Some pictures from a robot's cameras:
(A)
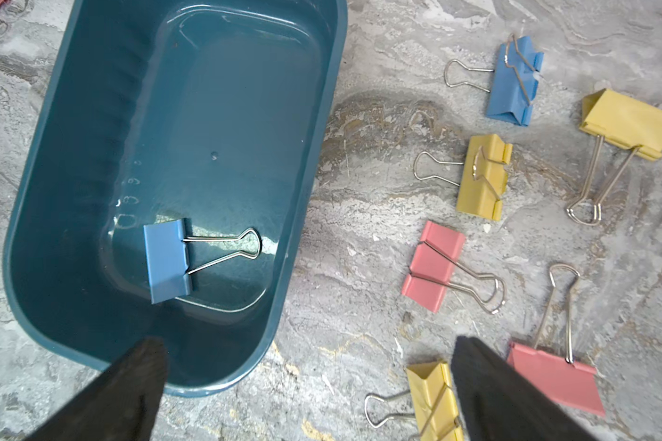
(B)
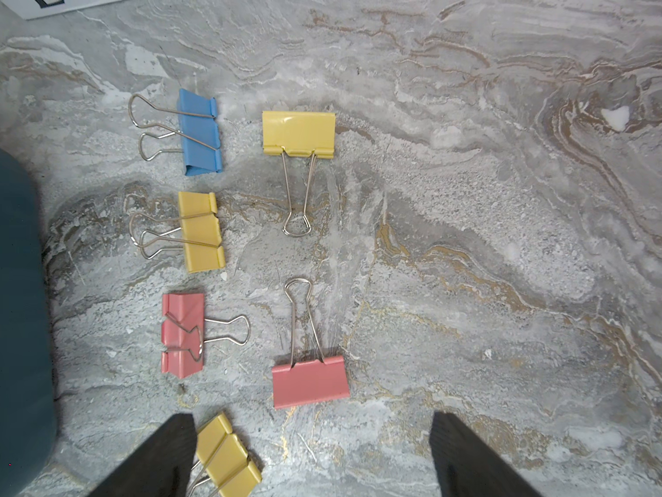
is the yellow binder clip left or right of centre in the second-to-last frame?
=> right
